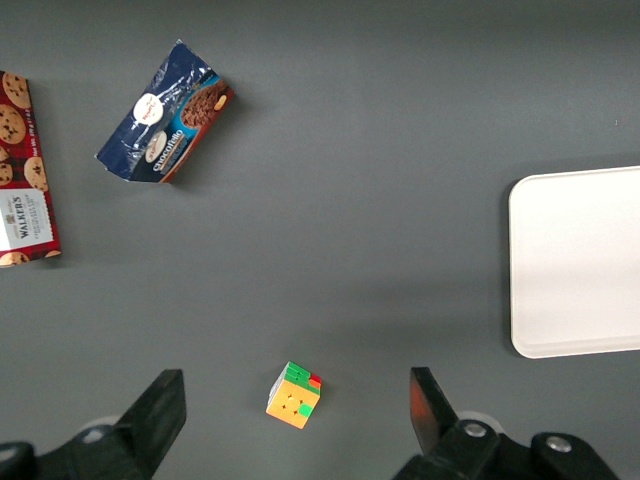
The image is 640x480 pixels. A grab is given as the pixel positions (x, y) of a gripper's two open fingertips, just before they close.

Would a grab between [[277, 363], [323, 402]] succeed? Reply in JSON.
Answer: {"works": true}

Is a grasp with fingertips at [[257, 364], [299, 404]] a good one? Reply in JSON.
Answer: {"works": false, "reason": "finger_hits_object"}

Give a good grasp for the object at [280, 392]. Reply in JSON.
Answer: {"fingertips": [[270, 380], [318, 404]]}

